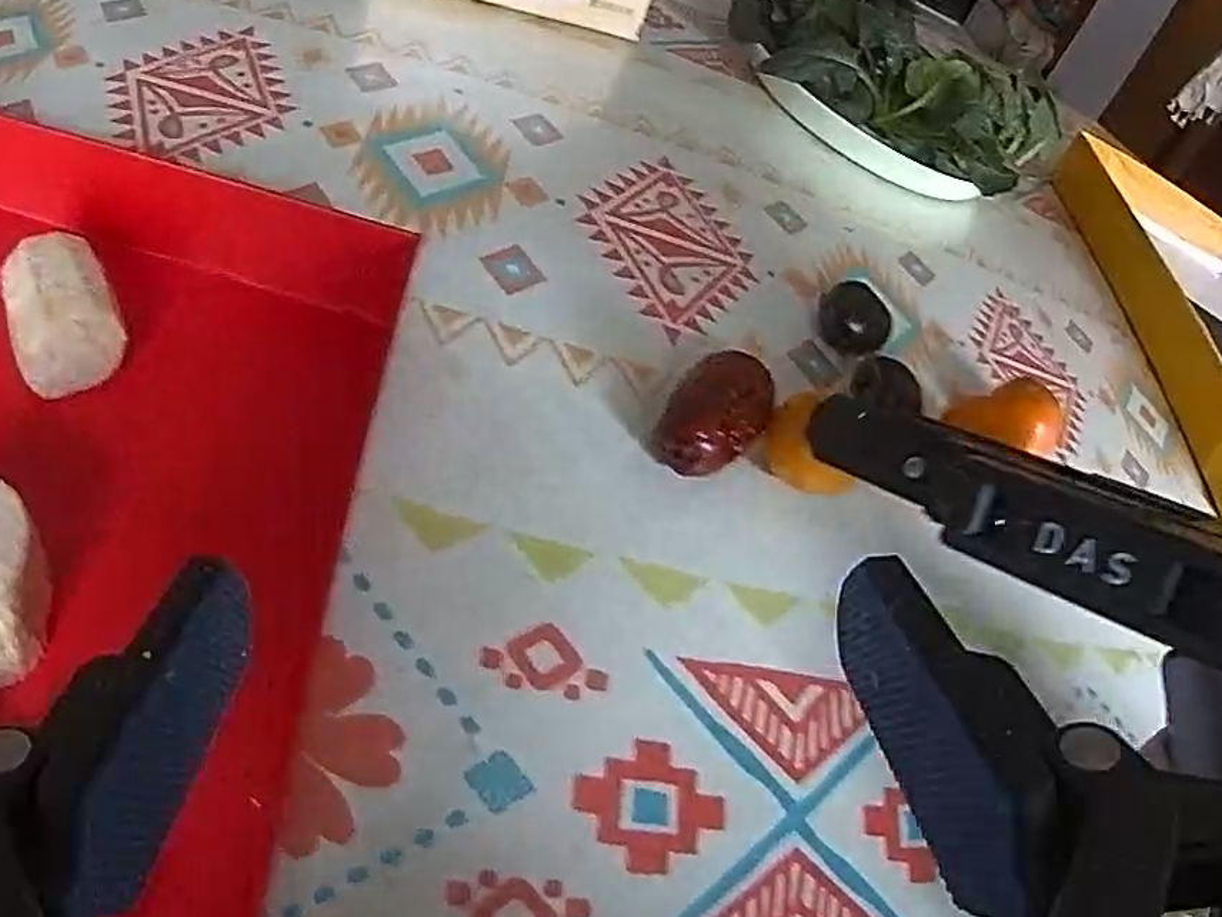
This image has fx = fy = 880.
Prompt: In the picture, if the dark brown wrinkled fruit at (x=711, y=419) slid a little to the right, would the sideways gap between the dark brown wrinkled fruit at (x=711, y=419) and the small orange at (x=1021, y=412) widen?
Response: no

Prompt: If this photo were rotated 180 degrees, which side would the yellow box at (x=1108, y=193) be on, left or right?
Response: left

